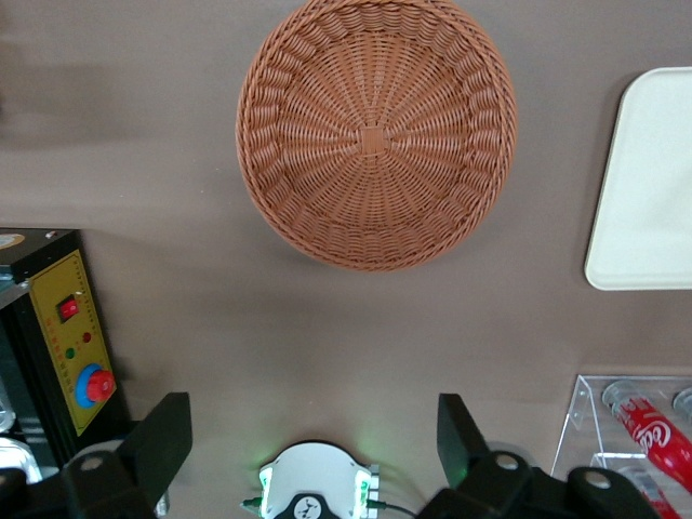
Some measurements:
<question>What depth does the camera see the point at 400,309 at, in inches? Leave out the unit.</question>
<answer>22.9</answer>
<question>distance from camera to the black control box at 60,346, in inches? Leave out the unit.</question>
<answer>20.0</answer>
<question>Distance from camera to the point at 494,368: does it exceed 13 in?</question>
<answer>Yes.</answer>
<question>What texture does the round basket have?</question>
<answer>A woven wicker texture</answer>
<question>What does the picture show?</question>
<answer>A robot gripper is above a grey surface holding a round wicker basket, a white tray, a black box with a yellow control panel, and red bottles in a clear container.</answer>
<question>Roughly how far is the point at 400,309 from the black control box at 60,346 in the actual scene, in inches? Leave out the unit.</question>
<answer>17.0</answer>
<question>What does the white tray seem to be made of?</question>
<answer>It seems to be made of smooth plastic.</answer>
